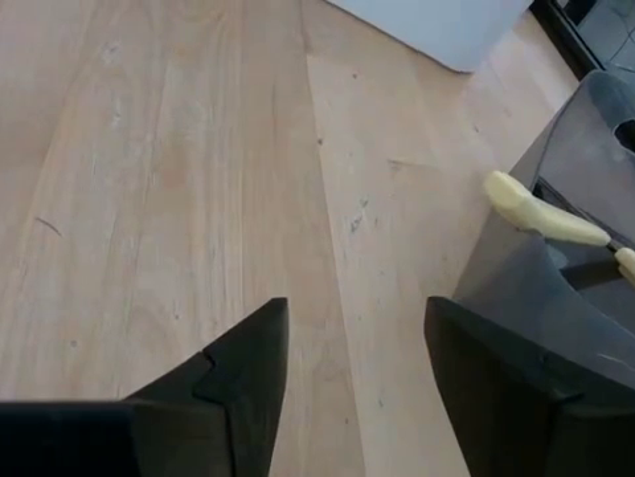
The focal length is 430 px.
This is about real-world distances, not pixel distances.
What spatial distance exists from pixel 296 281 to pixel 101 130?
0.419 ft

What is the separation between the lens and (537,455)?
0.062m

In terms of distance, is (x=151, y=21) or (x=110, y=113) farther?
(x=151, y=21)

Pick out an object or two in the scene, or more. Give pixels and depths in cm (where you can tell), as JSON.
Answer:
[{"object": "pale-handled utensil", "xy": [577, 239], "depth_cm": 20.2}, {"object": "grey bin", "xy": [611, 277]}]

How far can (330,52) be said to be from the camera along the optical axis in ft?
1.069

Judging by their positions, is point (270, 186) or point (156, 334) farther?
point (270, 186)

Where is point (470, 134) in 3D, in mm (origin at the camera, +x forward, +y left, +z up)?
(325, -116, 79)

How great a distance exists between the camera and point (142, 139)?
223mm

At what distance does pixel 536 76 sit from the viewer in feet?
1.378

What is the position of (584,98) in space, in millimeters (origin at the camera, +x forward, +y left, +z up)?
(259, -162, 85)

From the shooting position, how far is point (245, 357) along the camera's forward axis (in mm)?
71

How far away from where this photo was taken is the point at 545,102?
394mm

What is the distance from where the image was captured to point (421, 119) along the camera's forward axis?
0.314m

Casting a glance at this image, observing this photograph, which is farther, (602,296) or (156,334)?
(602,296)

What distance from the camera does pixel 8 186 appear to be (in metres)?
0.186

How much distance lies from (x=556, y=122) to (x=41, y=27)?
1.013 feet

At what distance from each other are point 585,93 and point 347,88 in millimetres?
150

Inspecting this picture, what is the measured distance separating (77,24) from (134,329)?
7.87 inches
